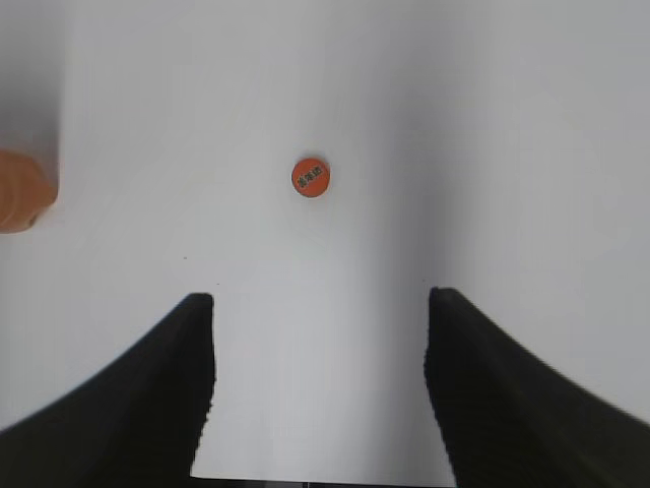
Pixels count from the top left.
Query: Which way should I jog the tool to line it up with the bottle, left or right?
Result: Left.
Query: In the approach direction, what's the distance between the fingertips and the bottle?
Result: Approximately 0.244 metres.
